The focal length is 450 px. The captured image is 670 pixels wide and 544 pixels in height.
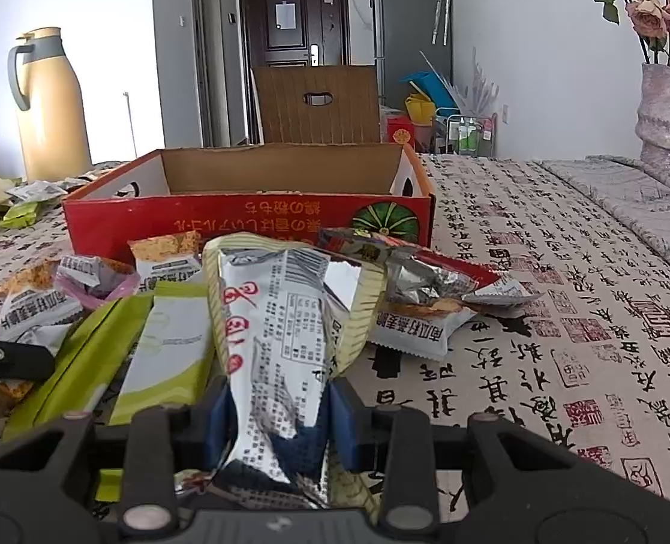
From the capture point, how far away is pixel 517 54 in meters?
1.68

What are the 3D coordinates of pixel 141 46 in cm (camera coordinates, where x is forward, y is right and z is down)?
(249.2, -123.5, -151.7)

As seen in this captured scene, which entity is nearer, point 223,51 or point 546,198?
point 546,198

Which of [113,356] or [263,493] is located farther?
[113,356]

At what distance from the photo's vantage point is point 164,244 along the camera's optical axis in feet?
1.05

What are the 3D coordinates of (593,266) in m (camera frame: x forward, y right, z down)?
(0.396, 0.262, -0.007)

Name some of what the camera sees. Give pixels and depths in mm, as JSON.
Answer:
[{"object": "tall yellow thermos", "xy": [49, 107], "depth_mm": 661}, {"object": "red box", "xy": [243, 213], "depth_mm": 348}, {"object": "long silver packet", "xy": [272, 323], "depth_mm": 130}]

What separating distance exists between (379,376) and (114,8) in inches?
124.04

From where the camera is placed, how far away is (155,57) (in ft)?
8.31

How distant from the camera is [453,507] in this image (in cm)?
17.0

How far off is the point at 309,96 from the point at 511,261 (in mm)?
1087

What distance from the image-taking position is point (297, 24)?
4380mm

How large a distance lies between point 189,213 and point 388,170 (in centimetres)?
28.5

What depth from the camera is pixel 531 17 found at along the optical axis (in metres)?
1.45

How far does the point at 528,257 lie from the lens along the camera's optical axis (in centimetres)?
41.0

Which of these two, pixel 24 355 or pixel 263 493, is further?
pixel 24 355

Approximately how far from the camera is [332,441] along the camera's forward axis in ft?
0.37

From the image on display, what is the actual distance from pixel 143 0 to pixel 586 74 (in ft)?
8.65
